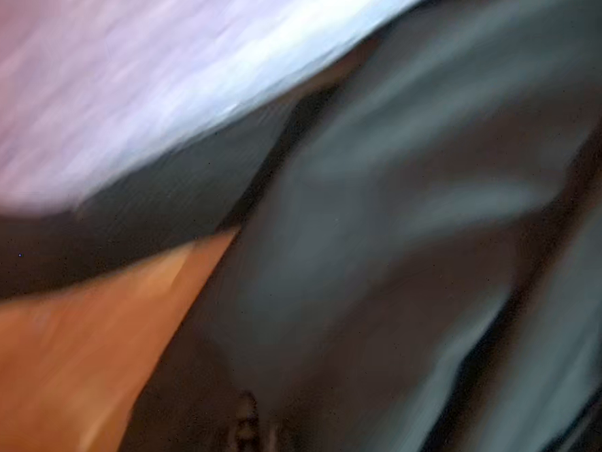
Given point (196, 329) and point (207, 18), the farther one from the lens is point (196, 329).
Given point (74, 75) and point (94, 382), the farther one from the lens is point (94, 382).
Measured from the camera, point (129, 410) is 4.8 inches away.
The real-world distance between point (94, 382) and point (74, 75) is approximately 3.1 inches.
The depth of point (515, 293) is 4.4 inches.
From the lens, point (215, 195) is about 4.8 inches away.
